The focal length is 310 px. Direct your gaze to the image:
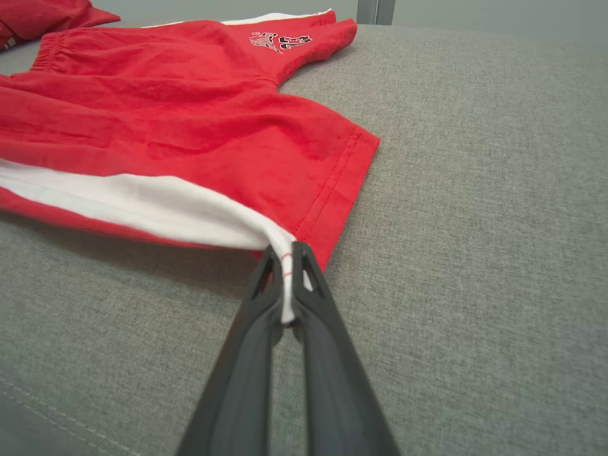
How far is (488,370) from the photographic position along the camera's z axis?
0.408 ft

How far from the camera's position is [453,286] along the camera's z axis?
5.59 inches

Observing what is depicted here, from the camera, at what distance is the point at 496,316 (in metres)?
0.135

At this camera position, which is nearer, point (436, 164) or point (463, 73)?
point (436, 164)

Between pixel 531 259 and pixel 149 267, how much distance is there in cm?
18.0

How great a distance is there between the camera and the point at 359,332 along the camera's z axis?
13.2 cm

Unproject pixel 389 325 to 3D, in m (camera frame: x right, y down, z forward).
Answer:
(0.036, 0.041, 0.133)

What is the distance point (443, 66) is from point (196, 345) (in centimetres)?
26.9

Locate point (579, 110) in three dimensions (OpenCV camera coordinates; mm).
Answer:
(185, -79, 218)

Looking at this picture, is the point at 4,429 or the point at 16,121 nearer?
the point at 4,429

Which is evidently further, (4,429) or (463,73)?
(463,73)

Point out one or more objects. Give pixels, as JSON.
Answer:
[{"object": "shorts", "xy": [157, 120]}]

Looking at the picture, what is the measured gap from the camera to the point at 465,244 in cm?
15.3

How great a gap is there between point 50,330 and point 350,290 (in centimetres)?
14.3

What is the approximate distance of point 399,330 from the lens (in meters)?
0.132

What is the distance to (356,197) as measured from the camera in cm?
16.2

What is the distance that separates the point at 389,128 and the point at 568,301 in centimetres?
12.7

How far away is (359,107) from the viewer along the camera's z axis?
0.216 m
